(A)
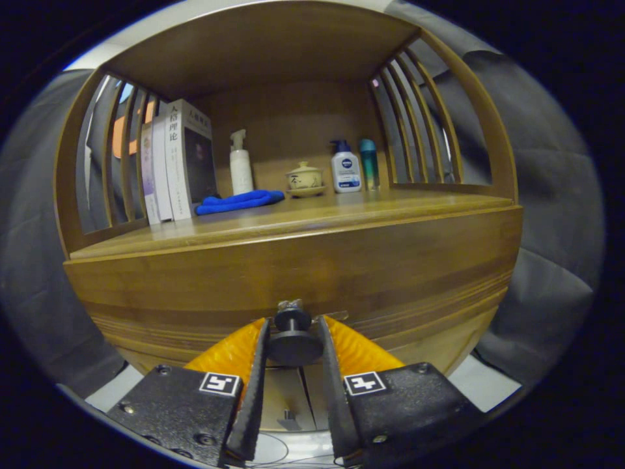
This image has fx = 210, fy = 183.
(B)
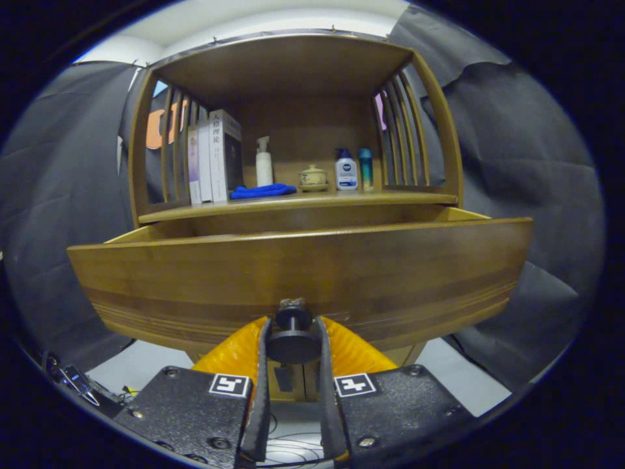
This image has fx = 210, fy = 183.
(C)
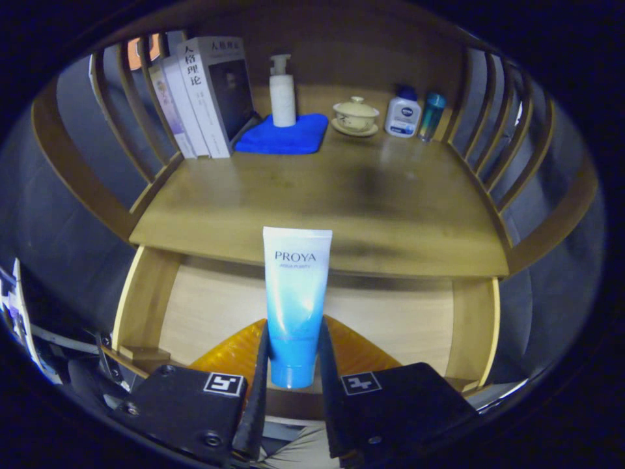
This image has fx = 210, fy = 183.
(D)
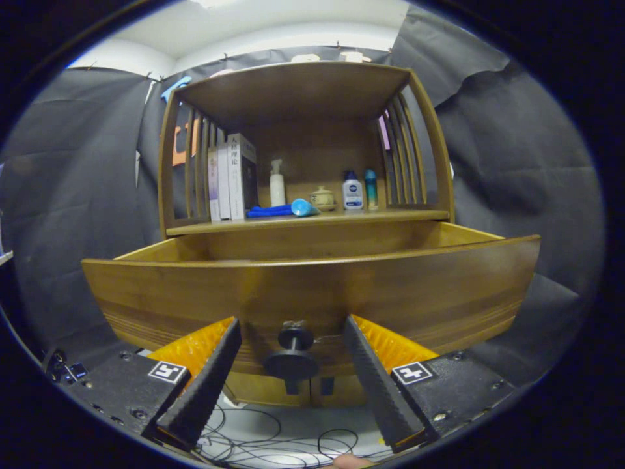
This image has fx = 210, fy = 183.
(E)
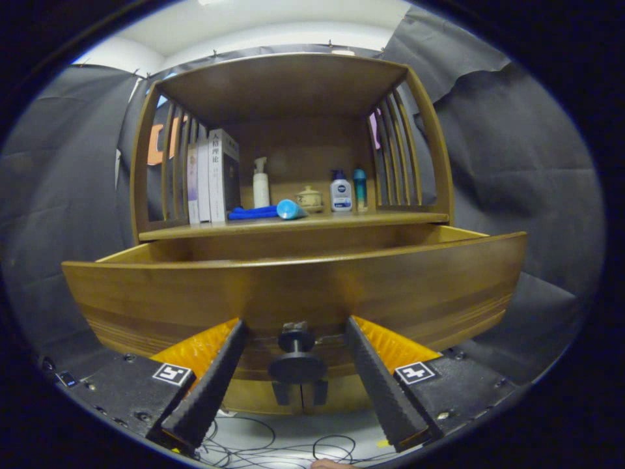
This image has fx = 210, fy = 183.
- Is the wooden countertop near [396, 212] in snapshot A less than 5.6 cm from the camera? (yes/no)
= no
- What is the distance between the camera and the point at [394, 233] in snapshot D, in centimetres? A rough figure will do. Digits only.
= 40
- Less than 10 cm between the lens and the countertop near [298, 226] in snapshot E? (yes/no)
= no
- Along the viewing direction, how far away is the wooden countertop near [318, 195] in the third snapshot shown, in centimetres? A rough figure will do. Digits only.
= 25
